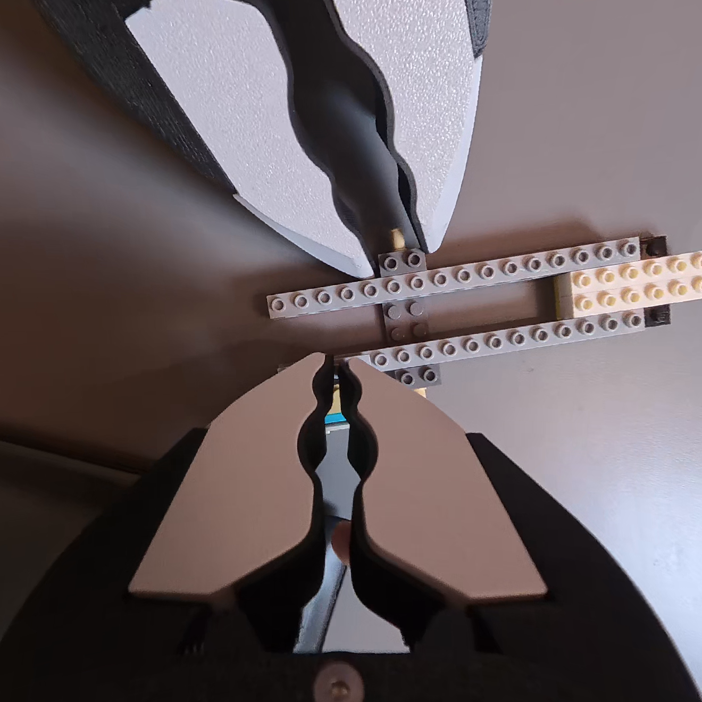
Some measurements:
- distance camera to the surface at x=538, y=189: 165 mm.
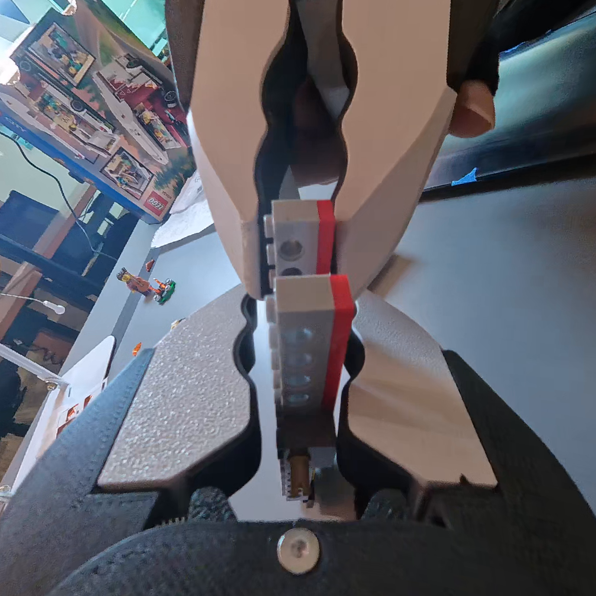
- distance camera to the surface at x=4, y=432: 1782 mm.
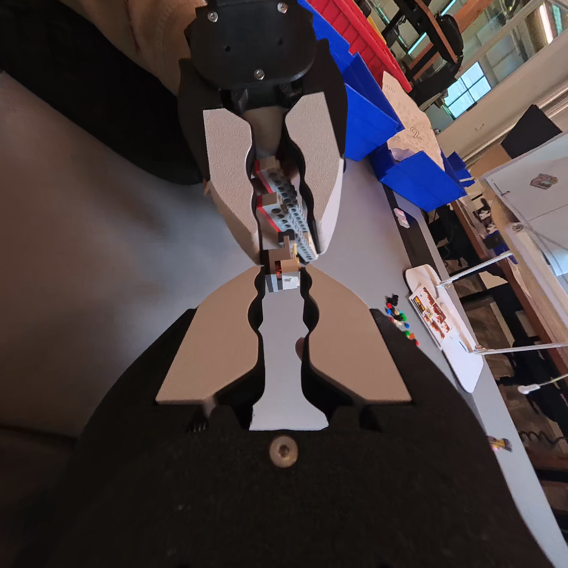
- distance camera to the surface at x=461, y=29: 3097 mm.
